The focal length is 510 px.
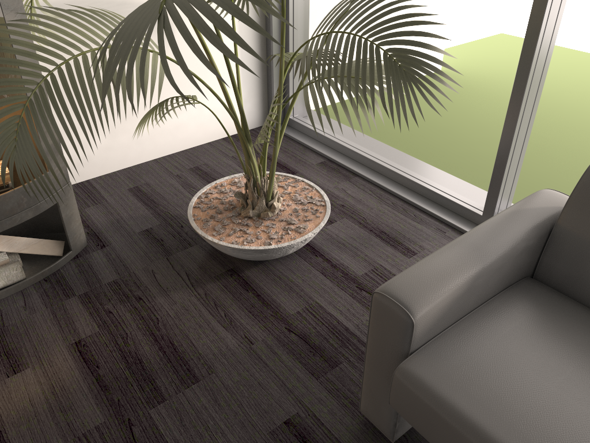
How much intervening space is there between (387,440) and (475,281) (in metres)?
0.56

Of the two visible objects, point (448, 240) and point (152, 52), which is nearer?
point (152, 52)

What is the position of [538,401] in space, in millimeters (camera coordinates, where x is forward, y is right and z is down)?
(1136, 542, 443)

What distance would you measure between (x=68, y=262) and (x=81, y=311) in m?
0.34

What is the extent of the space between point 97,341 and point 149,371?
0.84 feet

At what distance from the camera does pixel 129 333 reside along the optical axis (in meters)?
1.86

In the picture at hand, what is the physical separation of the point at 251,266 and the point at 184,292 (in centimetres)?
30

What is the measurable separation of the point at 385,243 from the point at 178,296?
94 centimetres

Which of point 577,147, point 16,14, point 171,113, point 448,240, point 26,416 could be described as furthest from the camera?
point 577,147

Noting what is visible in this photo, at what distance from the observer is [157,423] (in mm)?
1551

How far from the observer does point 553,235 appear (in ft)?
4.97

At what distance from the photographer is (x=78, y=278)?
6.92ft

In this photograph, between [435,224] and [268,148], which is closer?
[435,224]

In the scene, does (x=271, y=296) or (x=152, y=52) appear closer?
(x=152, y=52)

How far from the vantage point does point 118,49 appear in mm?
1203

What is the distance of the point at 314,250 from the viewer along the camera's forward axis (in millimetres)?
2277

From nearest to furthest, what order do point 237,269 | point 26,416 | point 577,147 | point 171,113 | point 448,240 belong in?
point 26,416
point 237,269
point 448,240
point 171,113
point 577,147

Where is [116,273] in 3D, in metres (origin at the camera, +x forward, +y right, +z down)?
(2.14, -0.75, 0.30)

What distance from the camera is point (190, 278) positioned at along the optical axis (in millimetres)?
2113

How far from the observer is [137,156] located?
2935mm

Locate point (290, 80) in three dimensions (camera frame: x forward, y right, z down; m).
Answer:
(3.21, -0.03, -0.76)

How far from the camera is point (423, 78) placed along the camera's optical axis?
1.41m

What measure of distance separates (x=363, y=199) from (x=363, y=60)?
1.25 metres
